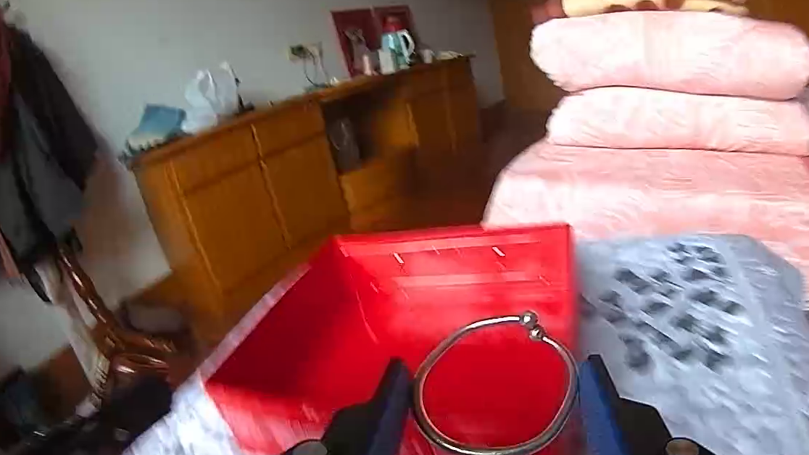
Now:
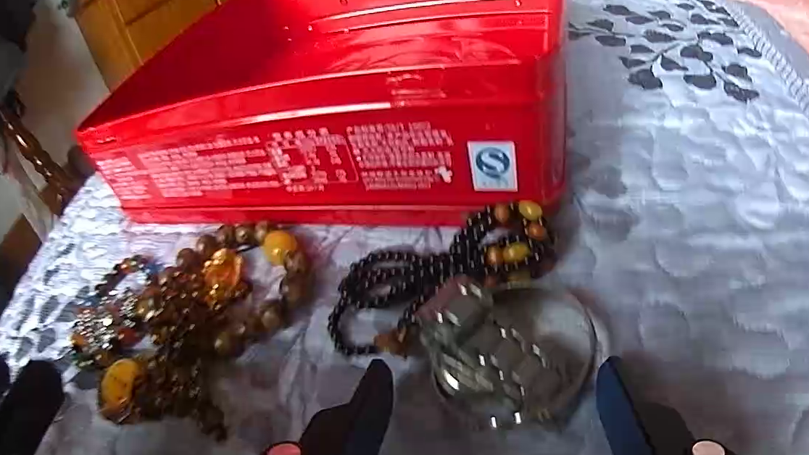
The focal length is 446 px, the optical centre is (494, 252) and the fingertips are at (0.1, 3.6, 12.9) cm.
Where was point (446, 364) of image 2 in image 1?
out of view
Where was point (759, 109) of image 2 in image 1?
[726, 374]
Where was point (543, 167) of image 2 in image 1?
out of view
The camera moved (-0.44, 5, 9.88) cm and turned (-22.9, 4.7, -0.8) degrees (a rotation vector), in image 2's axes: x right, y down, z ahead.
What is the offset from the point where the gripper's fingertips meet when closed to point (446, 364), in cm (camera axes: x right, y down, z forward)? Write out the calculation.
Same point in image 1: out of view, so can't triangulate
Estimated depth ~ 11.5 cm
Right of the camera = (x - centre x) * depth / focal length = (446 - 494) * 11.5 / 446 = -1.2 cm
Down from the camera = (y - centre y) * depth / focal length = (364 - 252) * 11.5 / 446 = 2.9 cm
From the fingertips = (right, down, depth) - fingertips = (-1.2, 2.9, 11.5) - (0.1, 3.6, 12.9) = (-1.3, -0.7, -1.4) cm
Would the fingertips close on that exact spot? maybe
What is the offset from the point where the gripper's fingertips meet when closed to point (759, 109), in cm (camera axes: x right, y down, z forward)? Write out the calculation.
Same point in image 1: (726, 374)
Lens distortion: too large to triangulate
Estimated depth ~ 20.5 cm
Right of the camera ~ 14.6 cm
Down from the camera ~ -7.9 cm
From the fingertips = (right, down, depth) - fingertips = (14.6, -7.9, 20.5) - (0.1, 3.6, 12.9) = (14.5, -11.5, 7.6) cm
Would the fingertips close on that exact spot? no
